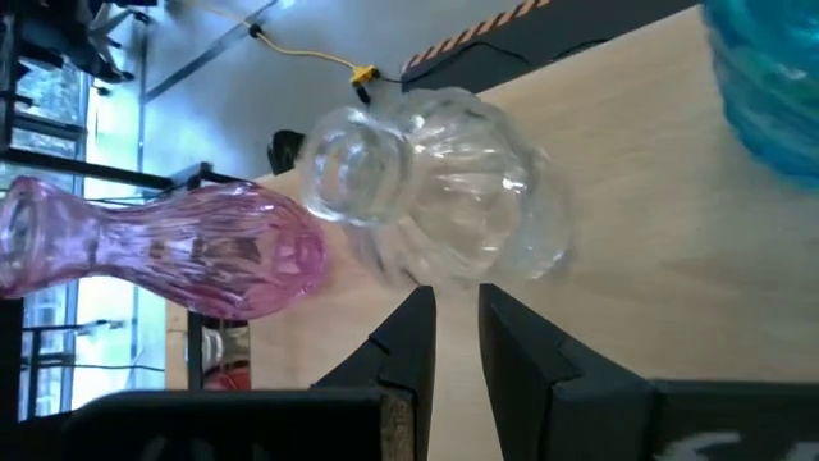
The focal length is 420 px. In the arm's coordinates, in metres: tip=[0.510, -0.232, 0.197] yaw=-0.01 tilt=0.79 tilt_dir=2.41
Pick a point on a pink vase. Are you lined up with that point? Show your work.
Pink vase: at (220, 245)
Going straight down, the gripper lands at: (531, 297)
Gap right in the image: about -0.101 m
Gap up in the image: about 0.020 m
Image right, in the arm's axes = (cos(yaw), sin(yaw)) = (cos(-0.01), sin(-0.01)) = (1.000, -0.010)
Image up, in the arm's axes = (-sin(yaw), cos(yaw)) = (0.010, 1.000)
Move = gap right * image right + gap up * image up = -0.101 * (1.000, -0.010) + 0.020 * (0.010, 1.000) = (-0.101, 0.021) m
Goal = tip + move = (0.510, -0.232) + (-0.101, 0.021) = (0.409, -0.211) m
Length of the move = sqrt((-0.101)^2 + 0.021^2) = 0.103 m
Lined up (within 0.02 m)? 0.103 >= 0.02, so no
